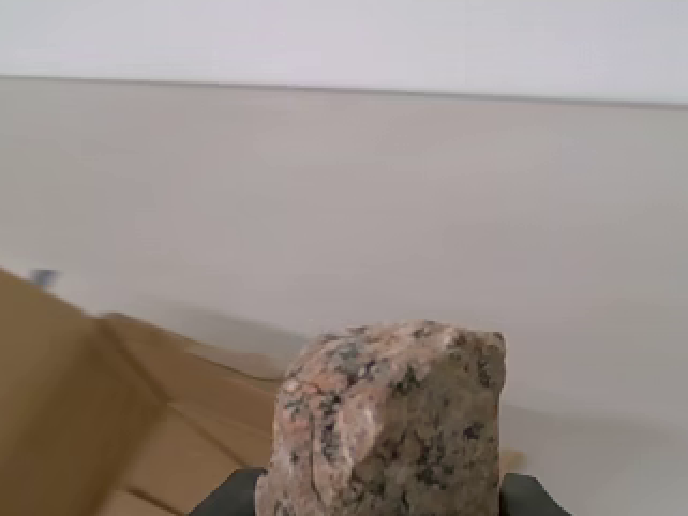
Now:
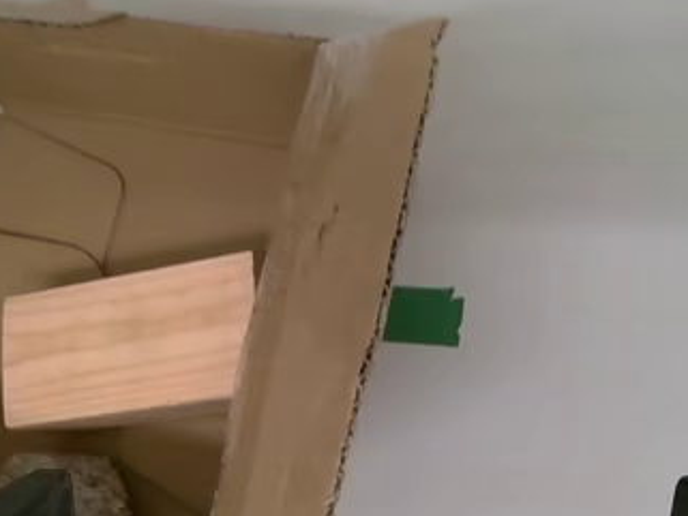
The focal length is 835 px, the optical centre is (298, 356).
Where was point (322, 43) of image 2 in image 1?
hidden
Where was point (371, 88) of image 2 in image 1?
hidden
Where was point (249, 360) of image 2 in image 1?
out of view
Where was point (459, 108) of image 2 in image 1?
hidden
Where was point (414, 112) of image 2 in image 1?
out of view
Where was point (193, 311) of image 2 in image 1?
out of view
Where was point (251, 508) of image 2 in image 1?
out of view
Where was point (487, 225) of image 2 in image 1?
out of view
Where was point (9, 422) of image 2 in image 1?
out of view
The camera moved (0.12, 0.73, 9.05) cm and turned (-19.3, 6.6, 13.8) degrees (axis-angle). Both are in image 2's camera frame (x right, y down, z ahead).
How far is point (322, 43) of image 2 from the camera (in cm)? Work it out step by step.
Same point in image 1: hidden, so can't triangulate
Depth by eye ≈ 27.8 cm
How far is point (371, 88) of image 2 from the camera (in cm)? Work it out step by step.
Same point in image 1: hidden, so can't triangulate
Depth by eye ≈ 23.4 cm
